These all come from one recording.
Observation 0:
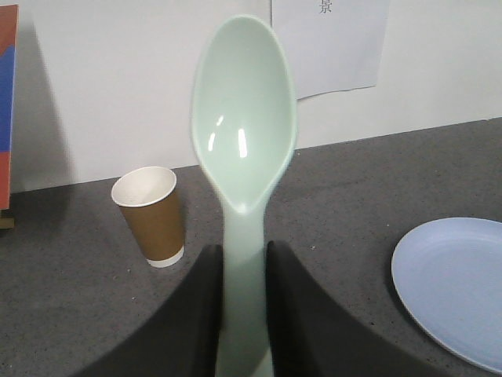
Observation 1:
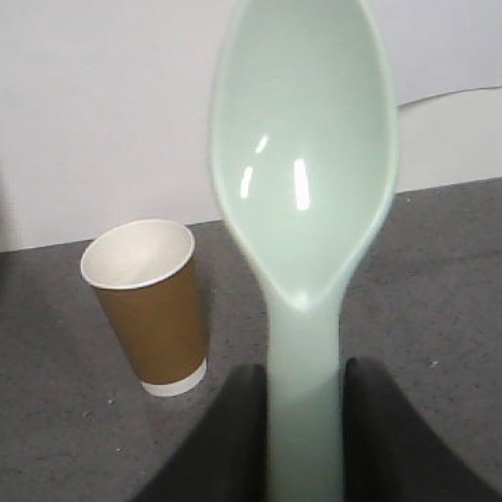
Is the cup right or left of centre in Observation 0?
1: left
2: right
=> 1
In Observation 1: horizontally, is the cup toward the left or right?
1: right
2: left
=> 2
